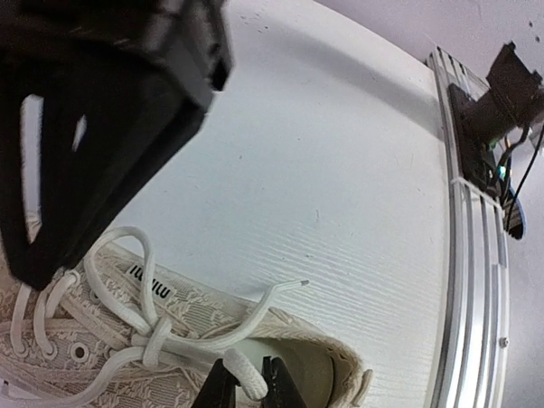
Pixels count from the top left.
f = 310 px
How far is the shoe from my fingertips? Roughly is fine. Tell me briefly.
Distance from the fingertips to the shoe: 2 inches.
